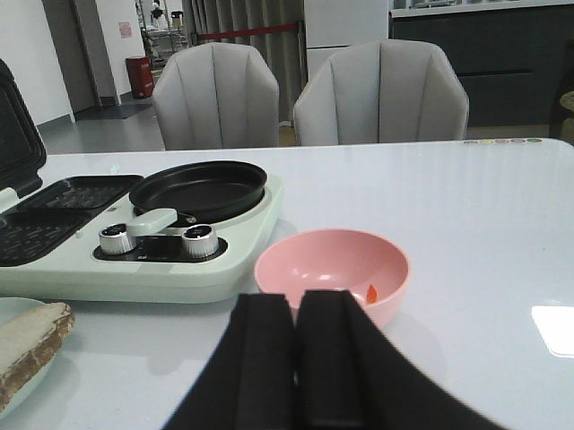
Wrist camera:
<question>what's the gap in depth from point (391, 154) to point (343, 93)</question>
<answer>approx. 48.7 centimeters</answer>
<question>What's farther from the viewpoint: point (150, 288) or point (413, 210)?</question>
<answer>point (413, 210)</answer>
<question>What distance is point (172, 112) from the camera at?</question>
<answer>approx. 171.7 centimeters</answer>
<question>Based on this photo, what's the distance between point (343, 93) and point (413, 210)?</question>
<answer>approx. 78.4 centimeters</answer>
